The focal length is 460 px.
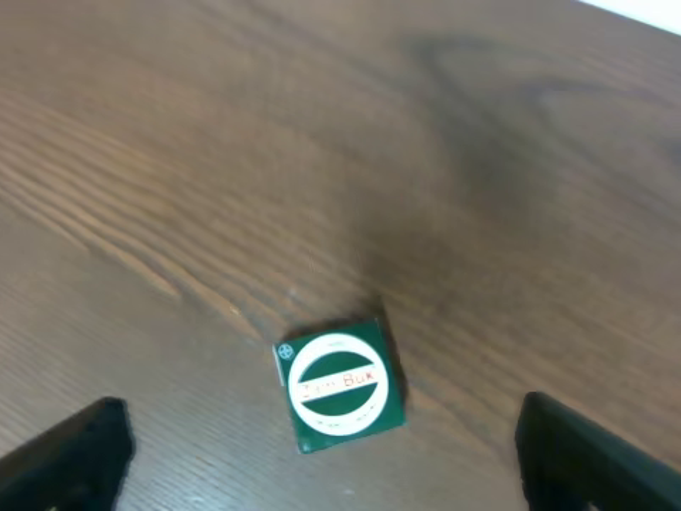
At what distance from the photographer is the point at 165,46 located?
0.355m

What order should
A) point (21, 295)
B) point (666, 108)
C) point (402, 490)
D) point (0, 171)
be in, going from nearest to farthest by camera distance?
point (402, 490), point (21, 295), point (0, 171), point (666, 108)

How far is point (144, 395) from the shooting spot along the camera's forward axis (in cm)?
28.3

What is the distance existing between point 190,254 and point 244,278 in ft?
0.136

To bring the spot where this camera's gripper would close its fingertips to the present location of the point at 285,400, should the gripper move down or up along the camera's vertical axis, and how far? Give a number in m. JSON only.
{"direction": "down", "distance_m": 0.056}

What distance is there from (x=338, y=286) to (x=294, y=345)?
5.5cm

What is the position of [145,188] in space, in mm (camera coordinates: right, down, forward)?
(-140, -48, 322)

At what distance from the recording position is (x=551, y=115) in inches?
13.51

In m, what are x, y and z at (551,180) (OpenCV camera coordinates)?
(0.146, -0.052, 0.329)

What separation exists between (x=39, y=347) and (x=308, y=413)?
0.607 ft

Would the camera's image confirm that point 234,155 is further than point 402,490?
Yes

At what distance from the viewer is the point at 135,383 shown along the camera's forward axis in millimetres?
284

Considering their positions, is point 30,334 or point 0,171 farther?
point 0,171

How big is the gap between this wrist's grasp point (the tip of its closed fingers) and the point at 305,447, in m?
0.176

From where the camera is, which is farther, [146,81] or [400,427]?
[146,81]

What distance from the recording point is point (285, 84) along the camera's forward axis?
347mm

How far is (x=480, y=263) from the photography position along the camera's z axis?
0.311m

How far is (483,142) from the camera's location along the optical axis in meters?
0.336

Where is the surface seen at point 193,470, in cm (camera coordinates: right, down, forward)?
(-8.9, 13.0, 27.1)

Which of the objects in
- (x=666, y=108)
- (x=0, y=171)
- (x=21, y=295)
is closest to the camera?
(x=21, y=295)

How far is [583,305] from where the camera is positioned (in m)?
0.305

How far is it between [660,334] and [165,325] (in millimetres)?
317

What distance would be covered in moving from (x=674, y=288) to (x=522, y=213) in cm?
10.6

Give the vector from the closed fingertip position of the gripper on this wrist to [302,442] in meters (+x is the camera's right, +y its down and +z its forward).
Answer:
(-0.015, 0.070, 0.160)

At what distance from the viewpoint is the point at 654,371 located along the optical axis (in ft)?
0.966

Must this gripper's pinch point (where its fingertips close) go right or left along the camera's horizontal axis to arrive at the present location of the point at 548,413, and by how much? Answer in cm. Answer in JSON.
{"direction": "right", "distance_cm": 4.4}

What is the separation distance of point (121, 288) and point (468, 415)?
238mm
